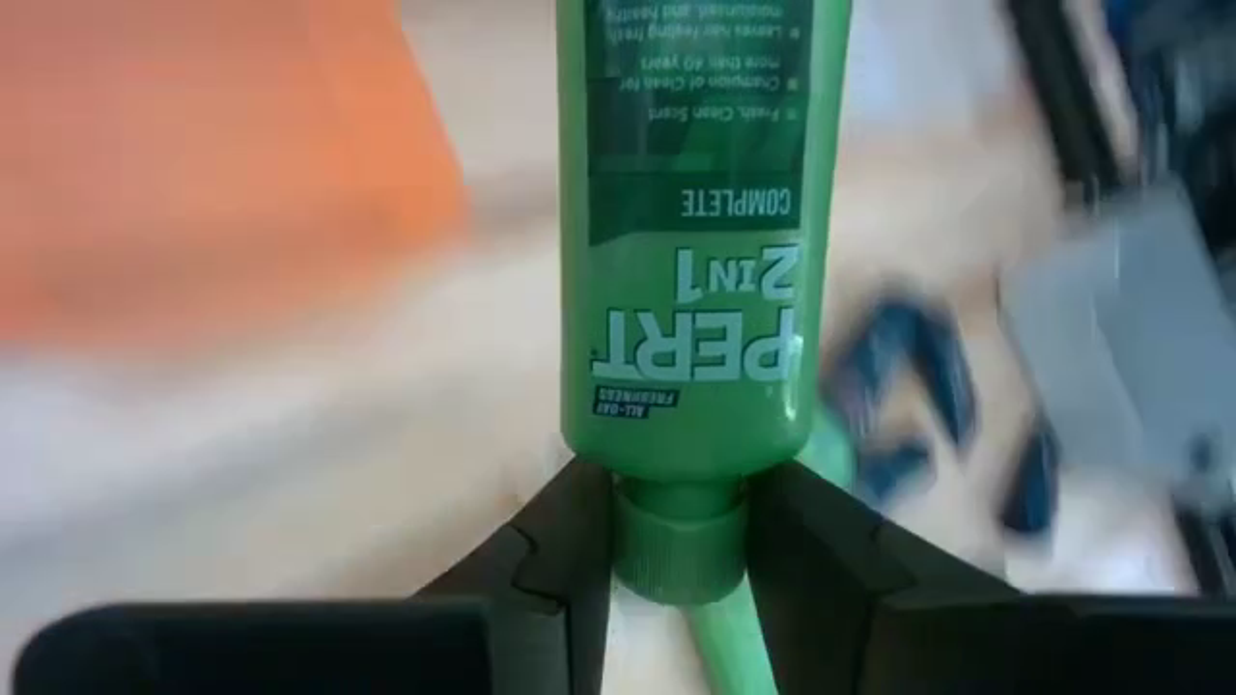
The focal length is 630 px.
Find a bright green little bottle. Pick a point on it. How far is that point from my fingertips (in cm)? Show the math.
Where the fingertips would meet: pixel (680, 463), depth ≈ 11.0 cm
Bright green little bottle: pixel (700, 230), depth ≈ 7.7 cm
Ahead = object depth − fingertip depth = 7.7 − 11.0 = -3.3 cm
Right of the fingertips ≈ -0.1 cm
Down from the fingertips ≈ -3.4 cm
Total distance = √(ahead² + right² + down²) = √((-3.3)² + (-0.1)² + (-3.4)²) = 4.7 cm
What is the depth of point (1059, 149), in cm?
54.5
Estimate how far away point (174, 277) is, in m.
0.21
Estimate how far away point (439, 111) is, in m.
0.27
